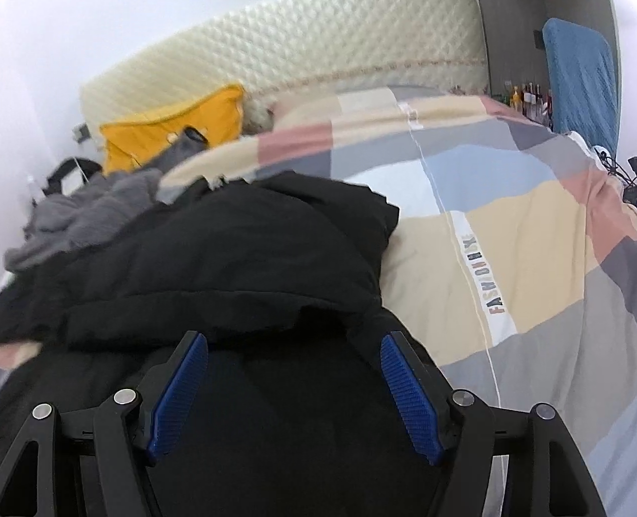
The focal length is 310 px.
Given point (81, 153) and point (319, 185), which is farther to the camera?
point (81, 153)

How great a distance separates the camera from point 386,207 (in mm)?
365

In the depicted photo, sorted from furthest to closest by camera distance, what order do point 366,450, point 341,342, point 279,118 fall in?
point 279,118 > point 341,342 > point 366,450

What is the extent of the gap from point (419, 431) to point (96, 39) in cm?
167.8

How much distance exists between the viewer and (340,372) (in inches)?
9.41

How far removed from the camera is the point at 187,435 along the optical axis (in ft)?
0.59

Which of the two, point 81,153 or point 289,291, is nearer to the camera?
point 289,291

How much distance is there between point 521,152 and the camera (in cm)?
51.4

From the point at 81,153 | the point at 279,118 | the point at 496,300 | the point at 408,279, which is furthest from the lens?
the point at 81,153

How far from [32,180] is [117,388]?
1.40 metres

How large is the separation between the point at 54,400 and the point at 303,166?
61.2 centimetres

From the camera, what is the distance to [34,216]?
682 millimetres

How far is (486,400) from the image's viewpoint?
0.21 metres

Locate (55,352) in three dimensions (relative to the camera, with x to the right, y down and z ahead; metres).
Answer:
(-0.355, 0.133, 0.290)

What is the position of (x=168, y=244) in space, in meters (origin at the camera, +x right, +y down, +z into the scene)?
(-0.144, -0.013, 0.272)

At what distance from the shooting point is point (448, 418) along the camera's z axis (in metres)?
0.07

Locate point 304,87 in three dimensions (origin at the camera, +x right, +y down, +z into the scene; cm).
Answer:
(-3.9, -62.8, 100.6)

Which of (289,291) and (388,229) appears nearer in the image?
(289,291)

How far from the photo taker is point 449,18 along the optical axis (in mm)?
813

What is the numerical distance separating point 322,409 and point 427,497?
105 millimetres

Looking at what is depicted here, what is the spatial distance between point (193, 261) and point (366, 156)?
45.9 cm

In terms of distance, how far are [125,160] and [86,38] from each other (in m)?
0.75

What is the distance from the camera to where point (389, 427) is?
197mm
